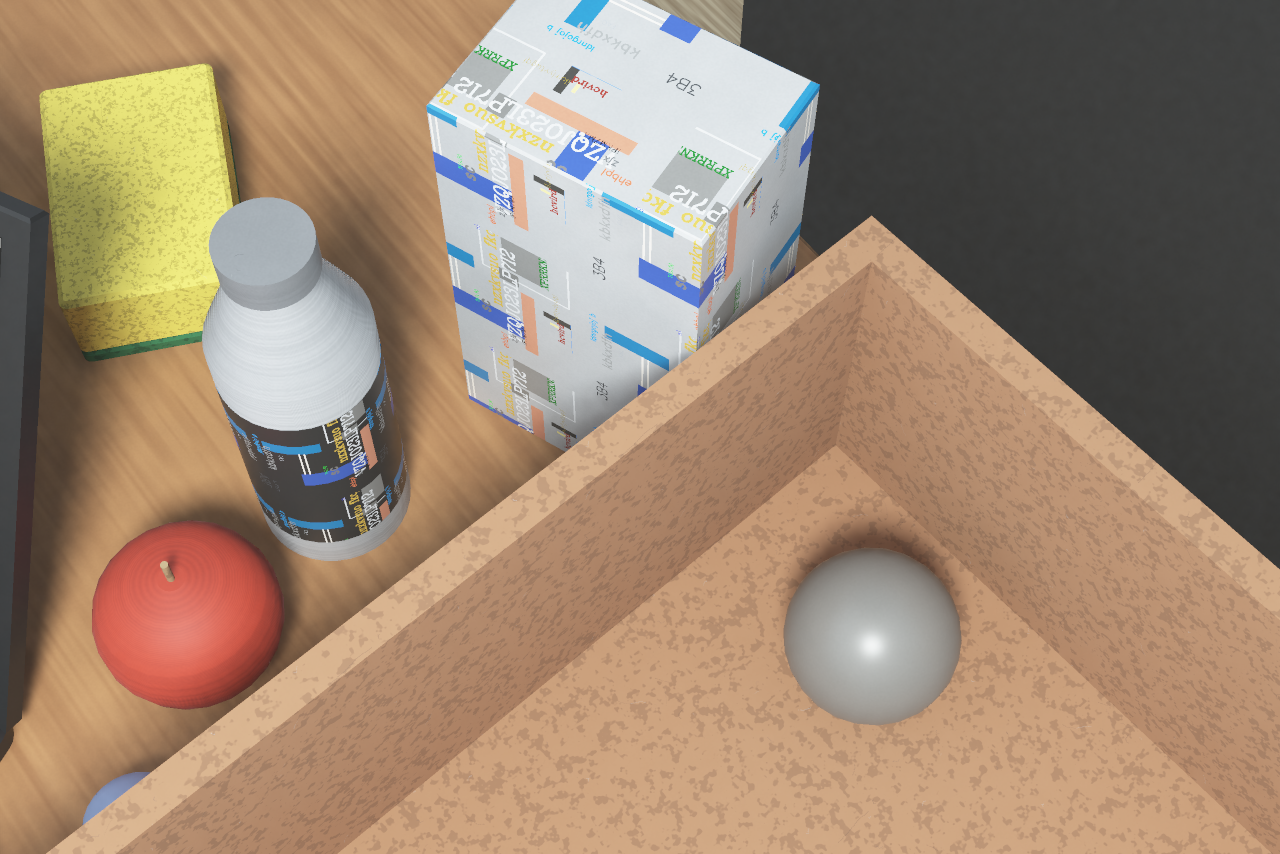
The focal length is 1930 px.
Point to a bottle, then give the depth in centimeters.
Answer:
(303, 384), 56.6 centimeters

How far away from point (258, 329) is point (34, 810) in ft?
0.615

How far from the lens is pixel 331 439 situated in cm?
59.3

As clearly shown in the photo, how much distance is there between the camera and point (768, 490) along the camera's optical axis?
2.187 feet

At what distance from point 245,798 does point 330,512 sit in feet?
0.421

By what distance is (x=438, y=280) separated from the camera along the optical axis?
28.39 inches

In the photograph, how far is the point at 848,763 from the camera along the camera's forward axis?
62.8 centimetres

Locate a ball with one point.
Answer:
[872,636]

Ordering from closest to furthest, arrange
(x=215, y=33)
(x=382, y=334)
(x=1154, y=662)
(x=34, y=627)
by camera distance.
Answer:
(x=1154, y=662), (x=34, y=627), (x=382, y=334), (x=215, y=33)

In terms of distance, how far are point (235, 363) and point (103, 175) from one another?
0.551ft

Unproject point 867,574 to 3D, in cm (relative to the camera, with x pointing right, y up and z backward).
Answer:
(7.1, -4.6, -60.0)

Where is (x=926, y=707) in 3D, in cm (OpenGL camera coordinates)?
(9.1, -8.9, -61.2)

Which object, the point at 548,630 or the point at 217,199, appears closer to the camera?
the point at 548,630

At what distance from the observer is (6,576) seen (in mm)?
587

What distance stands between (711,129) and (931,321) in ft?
0.299

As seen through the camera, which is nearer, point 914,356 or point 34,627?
point 914,356

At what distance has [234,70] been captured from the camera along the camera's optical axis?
0.769m

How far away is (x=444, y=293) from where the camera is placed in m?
0.718

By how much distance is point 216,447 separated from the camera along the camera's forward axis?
2.252 feet
